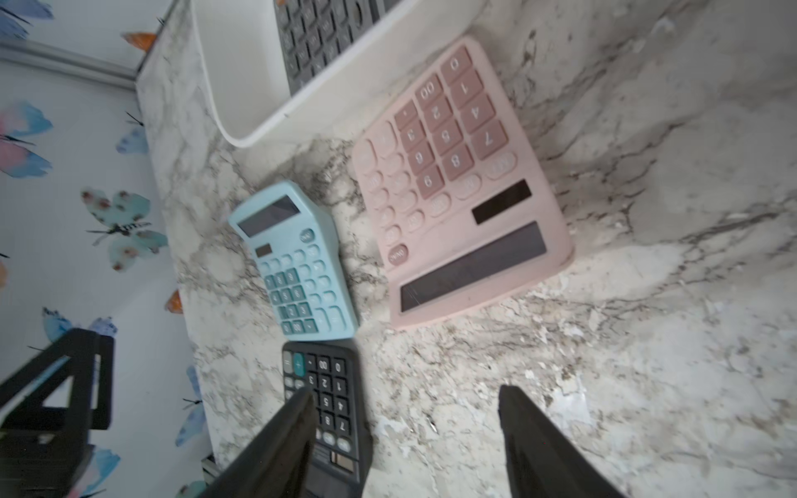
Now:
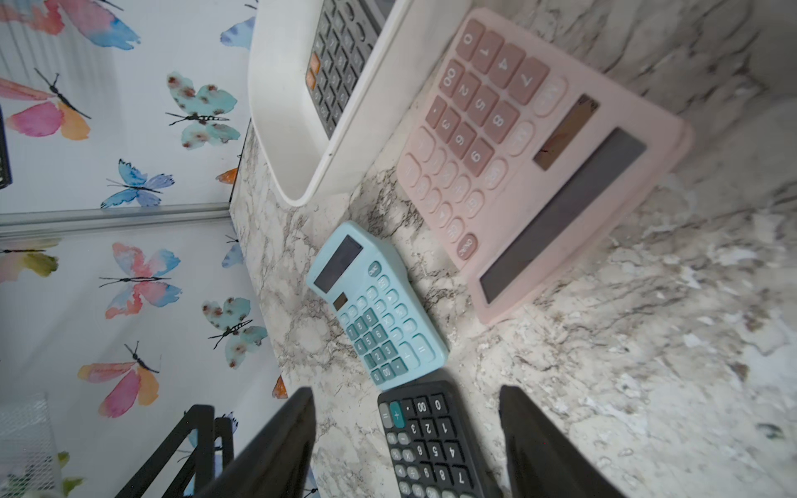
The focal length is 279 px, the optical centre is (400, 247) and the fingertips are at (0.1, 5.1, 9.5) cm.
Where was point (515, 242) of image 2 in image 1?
[438, 270]
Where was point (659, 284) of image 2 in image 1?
[524, 332]
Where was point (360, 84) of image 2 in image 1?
[336, 65]
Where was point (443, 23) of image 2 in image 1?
[437, 34]
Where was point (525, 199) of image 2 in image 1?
[455, 239]
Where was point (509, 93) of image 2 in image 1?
[472, 140]
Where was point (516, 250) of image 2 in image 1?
[436, 278]
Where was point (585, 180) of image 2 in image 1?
[501, 250]
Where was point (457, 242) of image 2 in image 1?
[391, 247]
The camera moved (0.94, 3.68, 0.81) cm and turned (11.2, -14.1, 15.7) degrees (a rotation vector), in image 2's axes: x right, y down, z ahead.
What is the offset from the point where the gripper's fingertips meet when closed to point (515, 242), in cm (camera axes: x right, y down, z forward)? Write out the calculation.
In image 1: (438, 270)
Lens distortion: small
With the camera's turn undone = (438, 270) rotated by (-11.2, 14.1, -15.7) degrees = (527, 307)
Parallax in y = 307 − 242 = 65 px
Pixels from centre = 307 − 247 = 60 px
Depth = (focal length × move down − pixels from centre × move ahead) / parallax = (279 × 3.68 − 60 × 0.81) / 65 = (1026.72 − 48.6) / 65 = 978.12 / 65 = 15.0 cm
Right of the camera = (x − centre x) × depth / focal length = (515 − 400) × 15.0 / 279 = 6.2 cm
Down from the camera = (y − centre y) × depth / focal length = (242 − 247) × 15.0 / 279 = -0.3 cm
From the fingertips = (right, down, depth) − fingertips = (6.2, -0.3, 15.0) − (0.1, 5.1, 9.5) = (6.1, -5.4, 5.5) cm
Would the fingertips close on that exact spot? no
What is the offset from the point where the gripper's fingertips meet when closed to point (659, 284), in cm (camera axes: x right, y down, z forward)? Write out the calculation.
In image 1: (524, 332)
Lens distortion: small, but non-square pixels can throw off triangulation
Estimated depth ≈ 13.6 cm
Right of the camera = (x − centre x) × depth / focal length = (659 − 400) × 13.6 / 279 = 12.6 cm
Down from the camera = (y − centre y) × depth / focal length = (284 − 247) × 13.6 / 279 = 1.8 cm
From the fingertips = (right, down, depth) − fingertips = (12.6, 1.8, 13.6) − (0.1, 5.1, 9.5) = (12.5, -3.3, 4.1) cm
Would the fingertips close on that exact spot? no
